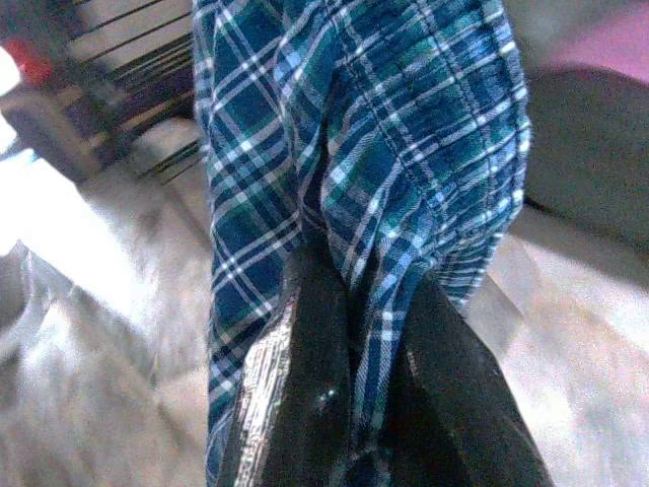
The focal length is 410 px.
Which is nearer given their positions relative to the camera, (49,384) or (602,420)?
(602,420)

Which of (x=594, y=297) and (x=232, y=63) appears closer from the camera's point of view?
(x=232, y=63)

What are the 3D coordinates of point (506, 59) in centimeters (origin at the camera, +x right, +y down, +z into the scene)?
(3.3, -3.3, 7.4)

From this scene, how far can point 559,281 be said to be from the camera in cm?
97.8

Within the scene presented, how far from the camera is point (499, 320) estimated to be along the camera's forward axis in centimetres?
95.0

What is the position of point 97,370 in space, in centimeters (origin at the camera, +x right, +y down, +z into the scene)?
(-63.5, 35.3, 113.2)

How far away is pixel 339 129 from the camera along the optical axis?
78 mm

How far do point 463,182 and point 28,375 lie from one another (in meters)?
1.470

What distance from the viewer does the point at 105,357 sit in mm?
1158

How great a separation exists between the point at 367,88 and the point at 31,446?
1302mm

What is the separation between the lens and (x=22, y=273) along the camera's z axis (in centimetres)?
87.1

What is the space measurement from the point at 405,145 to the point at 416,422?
47 mm

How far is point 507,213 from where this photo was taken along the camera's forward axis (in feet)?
0.305

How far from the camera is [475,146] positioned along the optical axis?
3.11 inches

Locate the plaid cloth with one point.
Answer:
[355, 152]

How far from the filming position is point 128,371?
1.101 metres

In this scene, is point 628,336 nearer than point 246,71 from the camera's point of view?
No

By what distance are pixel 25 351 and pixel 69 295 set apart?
20.04 inches
